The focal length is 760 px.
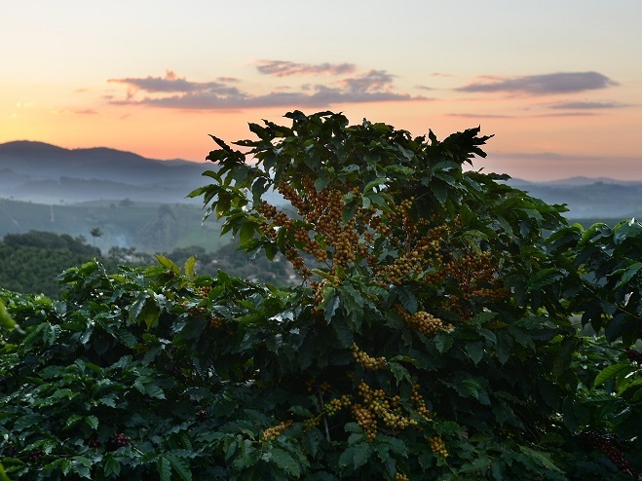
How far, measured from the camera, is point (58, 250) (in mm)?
14718

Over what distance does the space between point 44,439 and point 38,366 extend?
80 cm

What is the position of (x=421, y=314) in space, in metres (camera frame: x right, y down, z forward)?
(0.33, 0.25, 2.58)

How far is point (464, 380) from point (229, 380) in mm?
912

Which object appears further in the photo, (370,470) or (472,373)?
(472,373)

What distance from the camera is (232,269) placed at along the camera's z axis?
16778mm

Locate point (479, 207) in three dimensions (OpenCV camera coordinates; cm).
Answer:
(59, -12, 285)

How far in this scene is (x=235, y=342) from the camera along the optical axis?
2678 millimetres

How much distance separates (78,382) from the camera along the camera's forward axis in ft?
8.67

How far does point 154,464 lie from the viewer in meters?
2.35

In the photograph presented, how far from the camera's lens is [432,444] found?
2.41 metres

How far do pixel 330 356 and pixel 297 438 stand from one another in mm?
298

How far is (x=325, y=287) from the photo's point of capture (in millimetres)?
2371

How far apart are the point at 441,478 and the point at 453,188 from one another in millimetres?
973

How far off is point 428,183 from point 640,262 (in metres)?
0.73

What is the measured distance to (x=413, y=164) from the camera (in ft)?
9.31

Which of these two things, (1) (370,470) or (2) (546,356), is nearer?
(1) (370,470)

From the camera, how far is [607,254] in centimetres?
265

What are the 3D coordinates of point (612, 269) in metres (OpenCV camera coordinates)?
(0.97, 0.10, 2.61)

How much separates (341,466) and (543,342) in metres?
0.96
